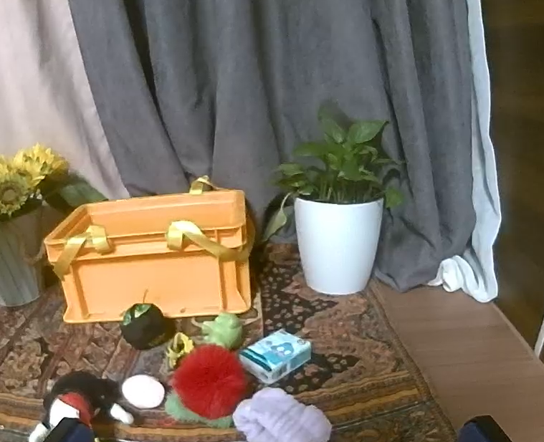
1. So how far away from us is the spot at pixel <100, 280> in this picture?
Looks like 61.6 centimeters.
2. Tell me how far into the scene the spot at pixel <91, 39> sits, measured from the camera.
The depth is 71.2 centimeters.
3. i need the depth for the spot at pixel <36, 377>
Maybe 50.5 centimeters.
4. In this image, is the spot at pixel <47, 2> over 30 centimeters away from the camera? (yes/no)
Yes.
